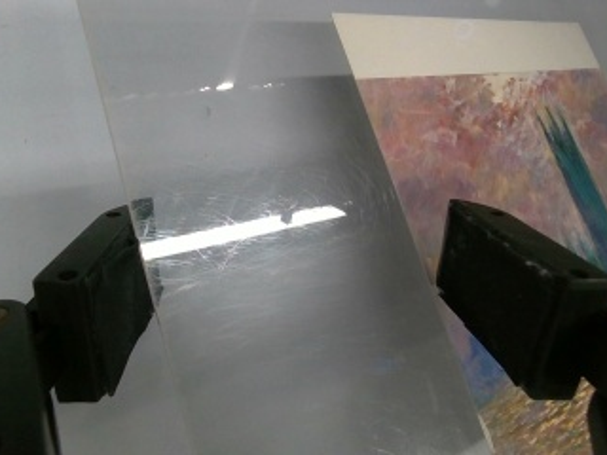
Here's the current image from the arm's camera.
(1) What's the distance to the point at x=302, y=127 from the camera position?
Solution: Around 13cm.
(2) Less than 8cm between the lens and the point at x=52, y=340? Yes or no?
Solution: Yes.
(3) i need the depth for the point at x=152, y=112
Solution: 11cm, roughly.
